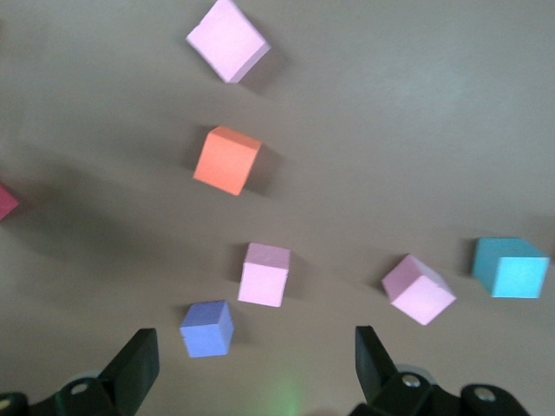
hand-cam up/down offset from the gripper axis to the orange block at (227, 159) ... Up 9.1cm
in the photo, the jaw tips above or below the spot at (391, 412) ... Above
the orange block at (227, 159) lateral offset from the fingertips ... Left 4.9cm
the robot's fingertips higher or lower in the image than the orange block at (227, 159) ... Lower
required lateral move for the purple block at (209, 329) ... Left
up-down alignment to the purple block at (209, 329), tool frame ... Down 15.3cm
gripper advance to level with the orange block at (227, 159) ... 24.9cm
